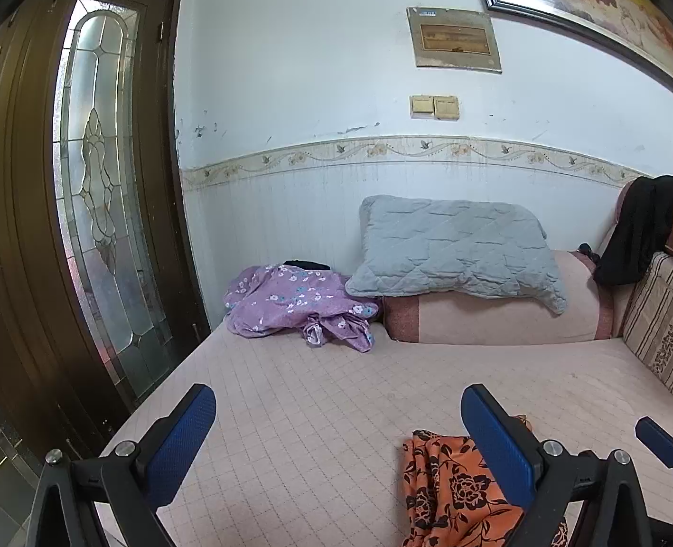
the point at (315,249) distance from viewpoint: 116.1 cm
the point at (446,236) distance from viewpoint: 78.2 cm
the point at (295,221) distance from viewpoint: 114.5 cm
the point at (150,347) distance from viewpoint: 95.0 cm
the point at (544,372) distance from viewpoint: 57.8 cm
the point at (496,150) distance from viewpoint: 87.4 cm
